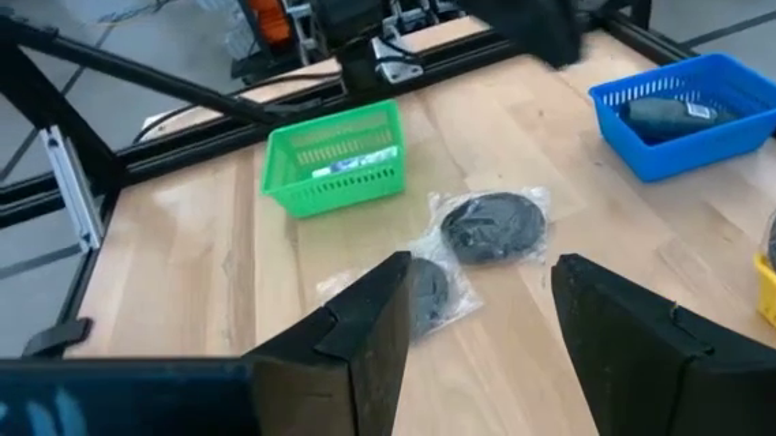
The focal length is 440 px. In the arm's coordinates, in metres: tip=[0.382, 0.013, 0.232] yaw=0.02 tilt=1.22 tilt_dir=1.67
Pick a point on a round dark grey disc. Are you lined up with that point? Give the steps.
Round dark grey disc: at (493, 229)
Spot straight below the gripper: below the picture
Offset right in the picture ≈ -0.008 m
Offset up in the picture ≈ 0.215 m
Picture right, in the arm's axes = (cos(yaw), sin(yaw)) = (cos(0.02), sin(0.02)) = (1.000, 0.020)
Picture up, in the arm's axes = (-sin(yaw), cos(yaw)) = (-0.020, 1.000)
Move = offset right * picture right + offset up * picture up = -0.008 * (1.000, 0.020) + 0.215 * (-0.020, 1.000) = (-0.012, 0.215) m
Target = tip + move = (0.382, 0.013) + (-0.012, 0.215) = (0.370, 0.228) m
Length of the move = sqrt((-0.012)^2 + 0.215^2) = 0.215 m
Lined up (within 0.02 m)? 0.215 >= 0.02, so no
